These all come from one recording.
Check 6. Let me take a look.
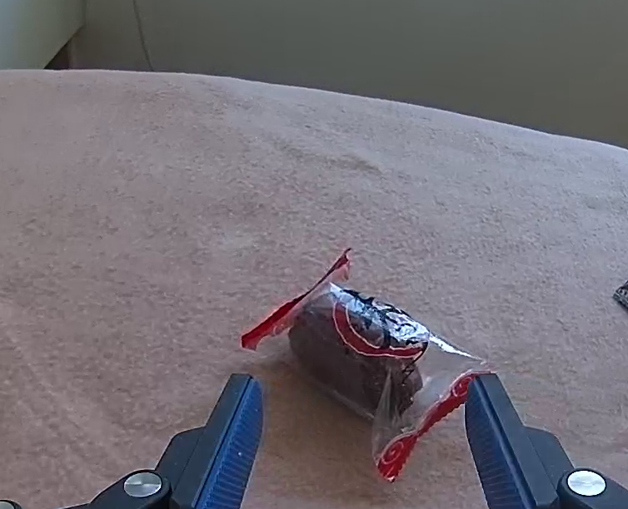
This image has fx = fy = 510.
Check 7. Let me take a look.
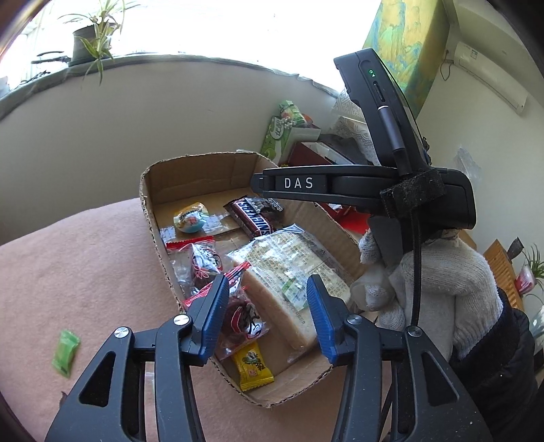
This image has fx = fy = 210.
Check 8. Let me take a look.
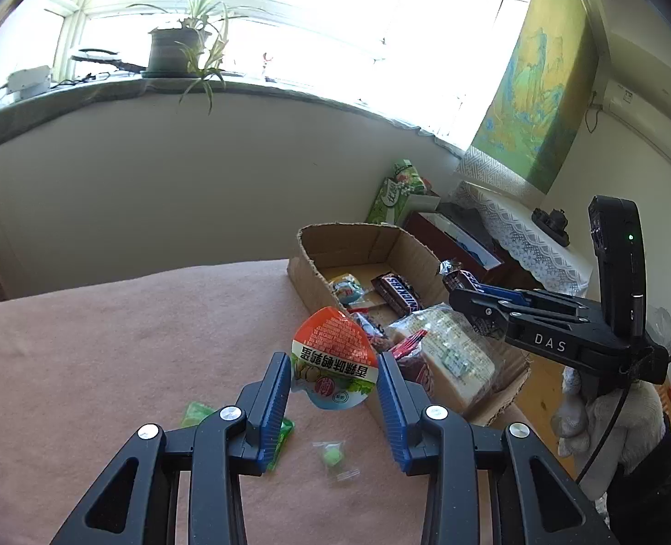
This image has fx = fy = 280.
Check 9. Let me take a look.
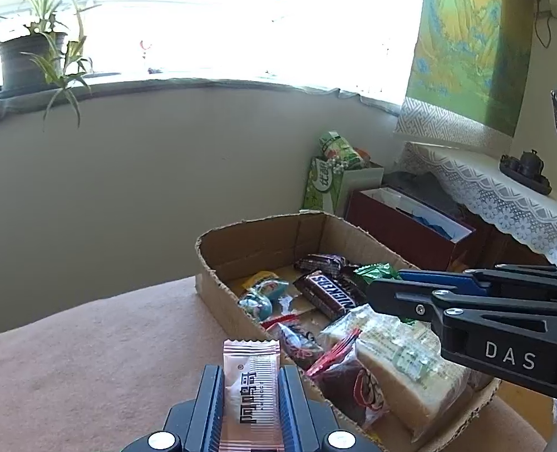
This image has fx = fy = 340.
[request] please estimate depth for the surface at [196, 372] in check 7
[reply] 137 millimeters
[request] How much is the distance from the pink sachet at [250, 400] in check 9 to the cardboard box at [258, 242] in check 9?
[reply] 256 millimeters
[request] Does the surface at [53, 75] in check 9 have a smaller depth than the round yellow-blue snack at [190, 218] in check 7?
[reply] nope
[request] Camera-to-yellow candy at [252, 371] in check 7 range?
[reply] 136 millimeters
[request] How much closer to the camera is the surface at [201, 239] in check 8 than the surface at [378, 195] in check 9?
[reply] 270 millimeters
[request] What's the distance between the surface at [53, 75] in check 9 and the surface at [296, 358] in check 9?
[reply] 469 millimeters
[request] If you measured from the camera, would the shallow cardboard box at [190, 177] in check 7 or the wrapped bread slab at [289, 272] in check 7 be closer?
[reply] the wrapped bread slab
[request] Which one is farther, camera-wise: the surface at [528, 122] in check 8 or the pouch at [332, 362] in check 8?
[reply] the surface at [528, 122] in check 8
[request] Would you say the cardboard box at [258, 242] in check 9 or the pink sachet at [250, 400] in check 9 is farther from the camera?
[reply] the cardboard box
